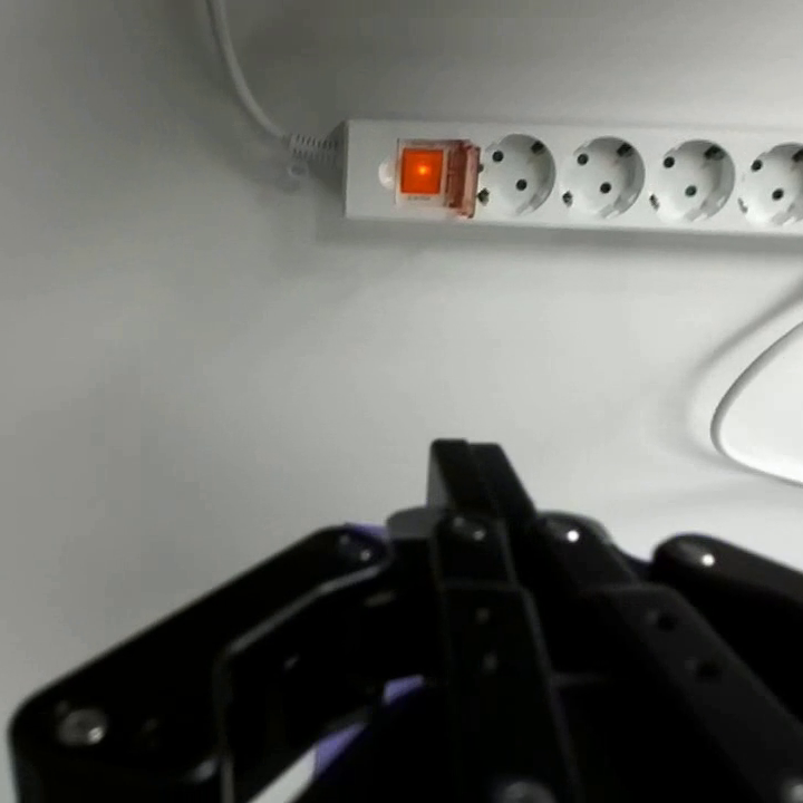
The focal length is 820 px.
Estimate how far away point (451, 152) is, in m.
0.41
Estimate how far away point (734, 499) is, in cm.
50.2
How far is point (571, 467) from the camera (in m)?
0.50
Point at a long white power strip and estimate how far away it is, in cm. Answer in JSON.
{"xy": [549, 176], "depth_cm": 40.8}
